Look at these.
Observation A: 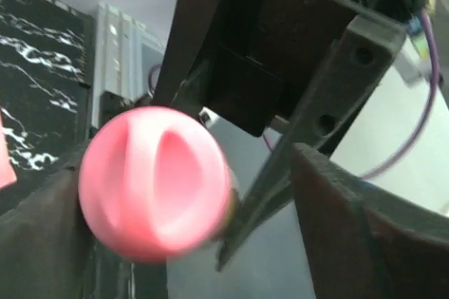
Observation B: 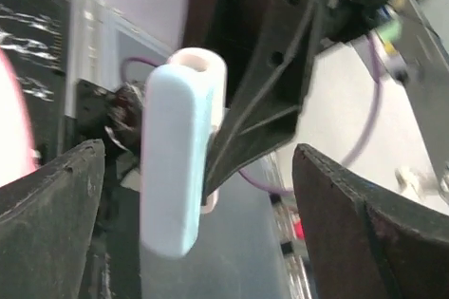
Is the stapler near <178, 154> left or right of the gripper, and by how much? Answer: left 0.009 meters
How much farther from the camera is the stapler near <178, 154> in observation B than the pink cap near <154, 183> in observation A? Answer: 0.082 meters
